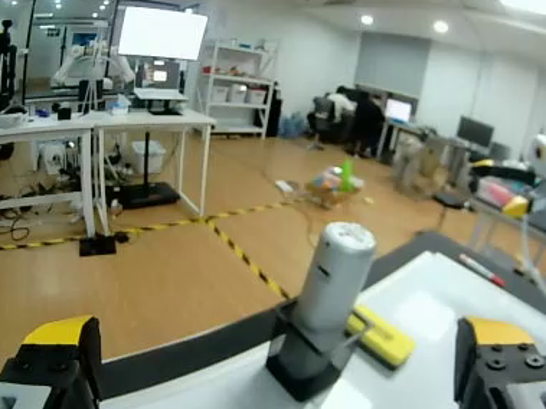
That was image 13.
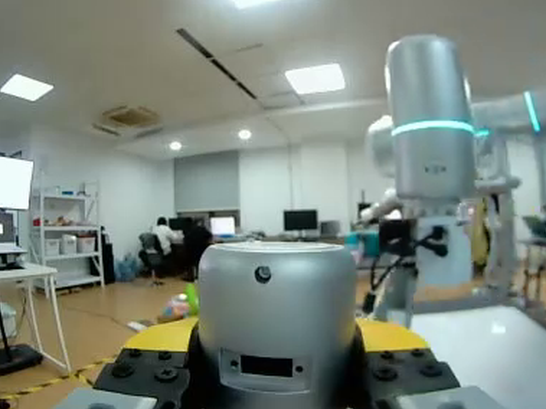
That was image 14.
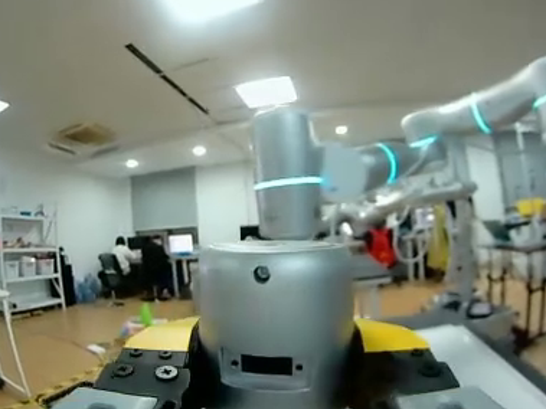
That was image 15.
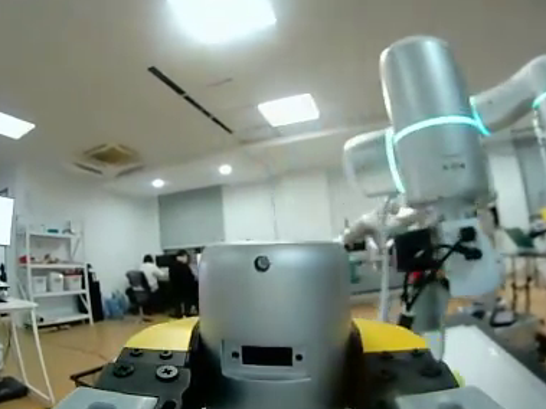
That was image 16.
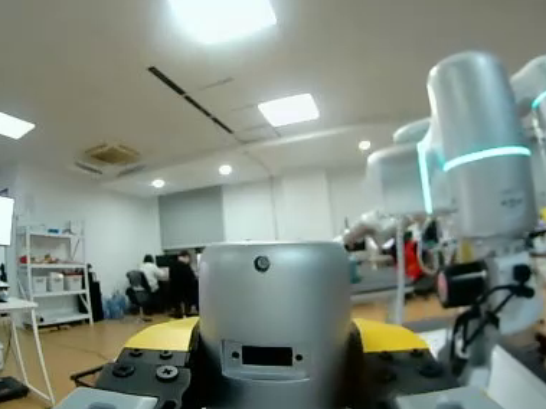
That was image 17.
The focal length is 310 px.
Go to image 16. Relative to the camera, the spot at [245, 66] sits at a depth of 2.6 metres.
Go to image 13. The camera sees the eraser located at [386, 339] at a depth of 0.4 metres.
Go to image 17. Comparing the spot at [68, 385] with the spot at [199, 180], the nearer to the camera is the spot at [68, 385].
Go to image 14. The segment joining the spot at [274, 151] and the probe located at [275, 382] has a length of 5.3 metres.
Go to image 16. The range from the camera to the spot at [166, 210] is 5.7 metres.
